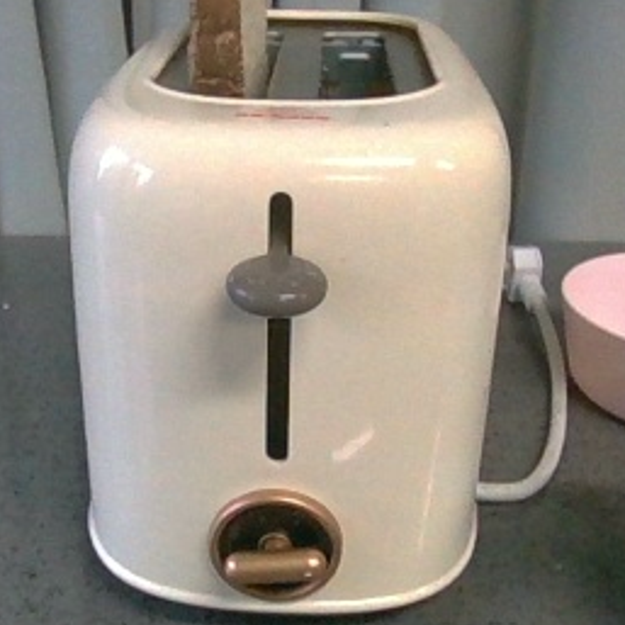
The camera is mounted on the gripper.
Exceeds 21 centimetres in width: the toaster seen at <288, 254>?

No.

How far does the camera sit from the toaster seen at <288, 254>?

24.1 centimetres.

